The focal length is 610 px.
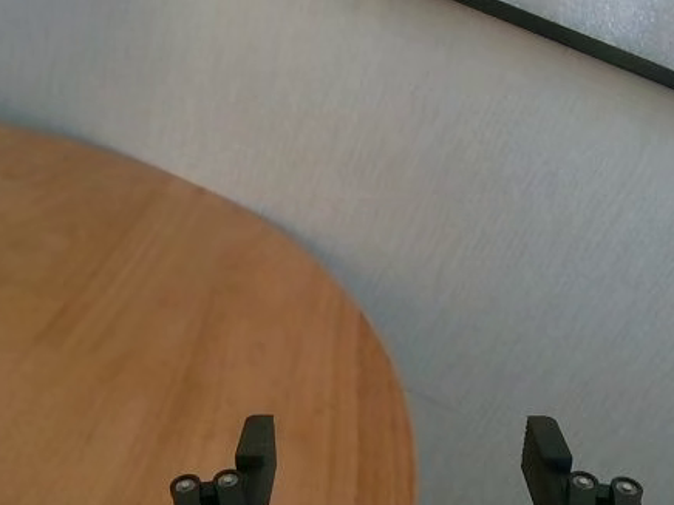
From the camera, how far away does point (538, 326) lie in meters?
0.560

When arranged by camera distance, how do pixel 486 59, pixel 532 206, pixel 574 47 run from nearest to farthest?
1. pixel 574 47
2. pixel 486 59
3. pixel 532 206

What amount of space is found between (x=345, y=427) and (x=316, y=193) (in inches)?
10.33

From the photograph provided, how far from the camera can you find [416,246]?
0.566 metres

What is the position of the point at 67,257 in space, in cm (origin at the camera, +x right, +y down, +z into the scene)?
(-19.0, 0.4, 43.6)

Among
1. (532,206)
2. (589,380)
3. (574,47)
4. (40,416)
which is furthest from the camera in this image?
(589,380)

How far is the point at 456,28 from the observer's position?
0.487 meters

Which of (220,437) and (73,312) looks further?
(73,312)

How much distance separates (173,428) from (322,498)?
0.289 feet

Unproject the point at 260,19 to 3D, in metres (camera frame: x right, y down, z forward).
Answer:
(-0.065, -0.200, 0.532)

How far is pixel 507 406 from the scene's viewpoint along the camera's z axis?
0.600 metres

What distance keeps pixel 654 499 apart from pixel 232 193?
0.522 metres

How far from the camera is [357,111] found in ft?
1.761

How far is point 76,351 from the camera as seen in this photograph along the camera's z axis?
0.358 meters

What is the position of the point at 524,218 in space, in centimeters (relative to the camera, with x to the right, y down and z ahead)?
(16.4, -2.9, 52.7)

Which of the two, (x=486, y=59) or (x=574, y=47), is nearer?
(x=574, y=47)

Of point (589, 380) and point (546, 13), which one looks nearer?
point (546, 13)

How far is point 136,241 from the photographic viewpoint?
484mm

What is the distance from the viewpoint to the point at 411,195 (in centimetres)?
54.9

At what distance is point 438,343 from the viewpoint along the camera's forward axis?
1.957 ft

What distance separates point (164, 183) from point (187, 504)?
0.492 metres

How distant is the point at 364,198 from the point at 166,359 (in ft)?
0.838

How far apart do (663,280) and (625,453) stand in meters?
0.189
